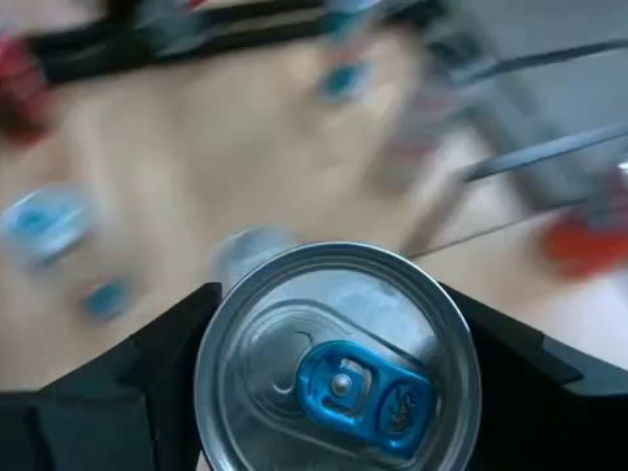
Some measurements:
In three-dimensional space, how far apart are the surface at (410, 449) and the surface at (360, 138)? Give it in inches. approximately 18.1in
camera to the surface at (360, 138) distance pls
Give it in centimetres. approximately 50.4cm
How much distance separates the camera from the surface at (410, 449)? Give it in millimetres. approximately 70mm
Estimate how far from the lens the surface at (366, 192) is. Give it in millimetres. approximately 468mm
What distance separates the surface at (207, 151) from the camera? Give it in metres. approximately 0.462m
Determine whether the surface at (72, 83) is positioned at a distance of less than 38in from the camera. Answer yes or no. yes
